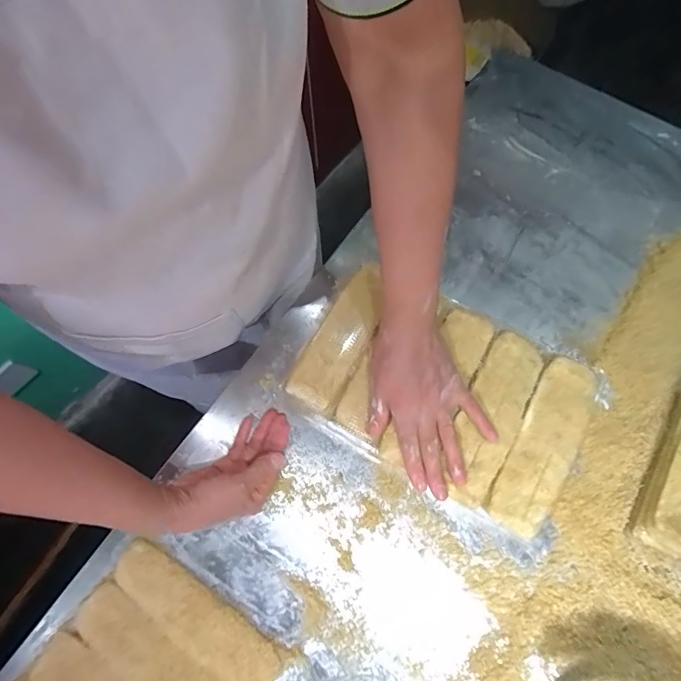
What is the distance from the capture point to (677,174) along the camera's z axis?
25.55 inches

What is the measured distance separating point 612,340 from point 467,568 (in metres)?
0.33

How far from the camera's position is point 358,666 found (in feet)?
1.56

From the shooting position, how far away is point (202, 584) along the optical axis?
0.50m

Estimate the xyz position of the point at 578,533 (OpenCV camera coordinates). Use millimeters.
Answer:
(266, 216, 503)

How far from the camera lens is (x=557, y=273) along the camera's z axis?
607 millimetres

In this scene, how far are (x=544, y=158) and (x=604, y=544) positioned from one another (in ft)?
1.72

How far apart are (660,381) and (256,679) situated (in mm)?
568

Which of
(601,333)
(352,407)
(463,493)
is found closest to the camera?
(463,493)

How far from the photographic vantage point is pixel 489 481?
0.46m

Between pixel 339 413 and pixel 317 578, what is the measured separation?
18.5cm

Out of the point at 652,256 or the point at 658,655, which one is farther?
the point at 652,256

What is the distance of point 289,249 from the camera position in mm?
478

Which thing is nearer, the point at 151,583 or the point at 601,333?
the point at 151,583

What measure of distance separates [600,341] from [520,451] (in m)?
0.21

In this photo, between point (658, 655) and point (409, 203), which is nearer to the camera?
point (409, 203)

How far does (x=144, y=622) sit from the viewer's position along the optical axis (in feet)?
1.59

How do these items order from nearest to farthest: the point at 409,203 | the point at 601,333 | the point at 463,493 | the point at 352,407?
the point at 409,203
the point at 463,493
the point at 352,407
the point at 601,333

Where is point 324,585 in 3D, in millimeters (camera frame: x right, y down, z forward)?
(-18, 272, 499)

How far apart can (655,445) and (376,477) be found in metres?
0.32

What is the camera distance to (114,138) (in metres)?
0.20

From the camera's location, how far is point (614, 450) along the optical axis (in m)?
0.53

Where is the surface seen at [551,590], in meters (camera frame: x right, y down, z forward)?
(0.229, 0.271, 0.487)
